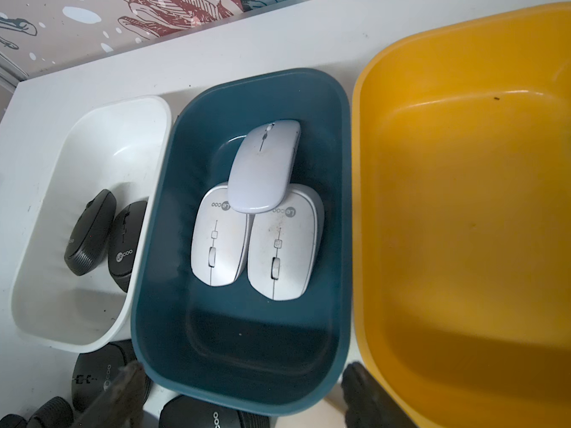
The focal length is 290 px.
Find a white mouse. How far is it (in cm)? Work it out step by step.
Position in the image: (287, 230)
Edges: (269, 297), (298, 184)
Apparent span = √((298 − 269)² + (297 − 184)²) = 117 px
Actual span ≈ 9.4 cm
Distance from the camera = focal length × actual span / apparent span = 290 × 9.4 / 117 = 23.3 cm
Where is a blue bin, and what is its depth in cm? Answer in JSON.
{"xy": [247, 352], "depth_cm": 24.4}
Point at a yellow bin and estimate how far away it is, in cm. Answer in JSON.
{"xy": [505, 107], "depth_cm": 23.3}
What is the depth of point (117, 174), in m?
0.387
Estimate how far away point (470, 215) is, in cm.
21.8
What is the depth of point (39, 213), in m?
0.316
